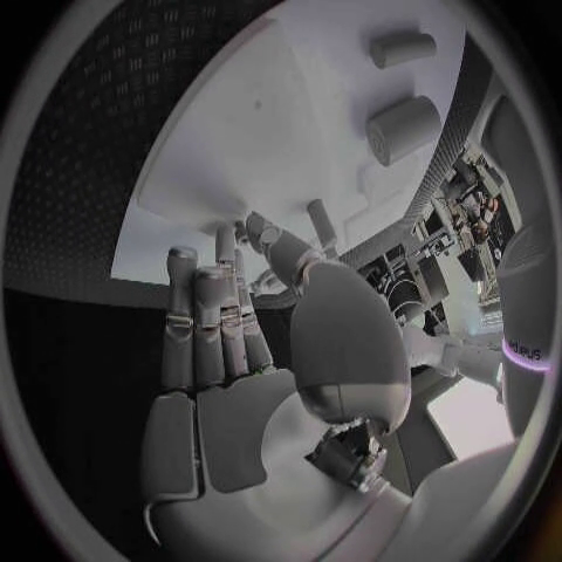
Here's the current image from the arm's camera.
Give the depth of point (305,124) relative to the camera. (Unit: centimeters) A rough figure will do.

about 8 centimeters

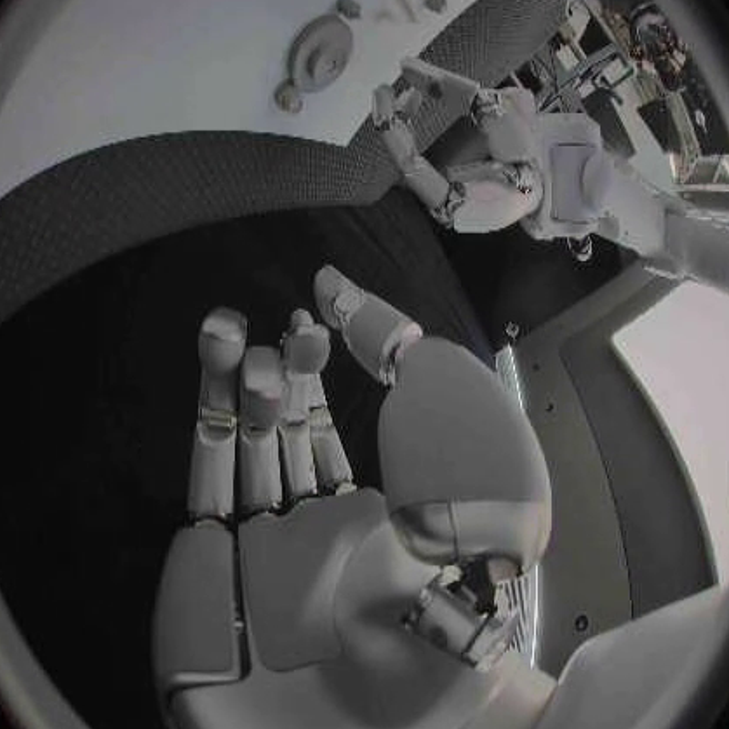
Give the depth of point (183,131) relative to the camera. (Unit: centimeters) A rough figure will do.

about 10 centimeters

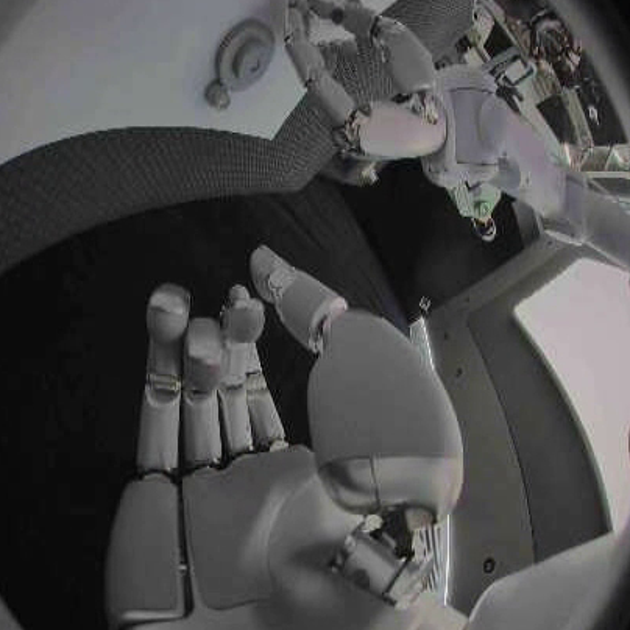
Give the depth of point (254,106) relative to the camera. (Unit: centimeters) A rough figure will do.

about 20 centimeters

